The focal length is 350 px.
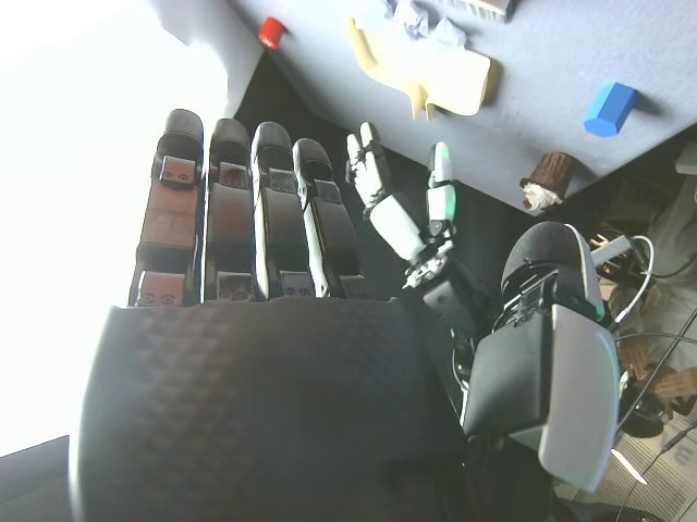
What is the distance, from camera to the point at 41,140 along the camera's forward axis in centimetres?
42.4

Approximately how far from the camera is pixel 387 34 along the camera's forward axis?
0.400 metres

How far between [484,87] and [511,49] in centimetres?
7.0

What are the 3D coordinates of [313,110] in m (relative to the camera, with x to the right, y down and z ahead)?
(-0.093, -0.422, 0.853)

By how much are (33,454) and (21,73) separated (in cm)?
56.4

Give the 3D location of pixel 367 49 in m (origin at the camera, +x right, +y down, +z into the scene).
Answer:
(0.022, -0.307, 0.451)

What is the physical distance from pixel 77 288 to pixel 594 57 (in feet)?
2.408

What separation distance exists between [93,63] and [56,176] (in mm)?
160

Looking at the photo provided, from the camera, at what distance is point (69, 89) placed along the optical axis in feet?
1.374

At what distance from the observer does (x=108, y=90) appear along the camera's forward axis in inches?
17.82

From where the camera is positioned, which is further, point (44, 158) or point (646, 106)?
point (44, 158)

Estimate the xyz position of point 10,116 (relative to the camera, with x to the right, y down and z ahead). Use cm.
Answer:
(-41.1, -19.8, 38.9)

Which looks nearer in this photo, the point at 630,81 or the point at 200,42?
the point at 630,81

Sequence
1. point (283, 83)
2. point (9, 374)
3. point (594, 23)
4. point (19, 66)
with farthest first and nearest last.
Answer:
point (283, 83) > point (9, 374) > point (19, 66) > point (594, 23)

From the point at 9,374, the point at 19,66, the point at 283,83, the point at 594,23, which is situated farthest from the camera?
the point at 283,83

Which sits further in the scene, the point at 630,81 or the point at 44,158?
the point at 44,158

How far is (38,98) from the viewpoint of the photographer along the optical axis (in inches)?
15.75

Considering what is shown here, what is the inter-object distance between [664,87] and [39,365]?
87.0cm

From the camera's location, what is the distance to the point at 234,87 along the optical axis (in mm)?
590

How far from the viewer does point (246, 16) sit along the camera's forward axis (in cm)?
54.0

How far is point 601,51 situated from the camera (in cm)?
26.9

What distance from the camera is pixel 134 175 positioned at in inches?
21.32

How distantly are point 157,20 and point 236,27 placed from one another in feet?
0.453
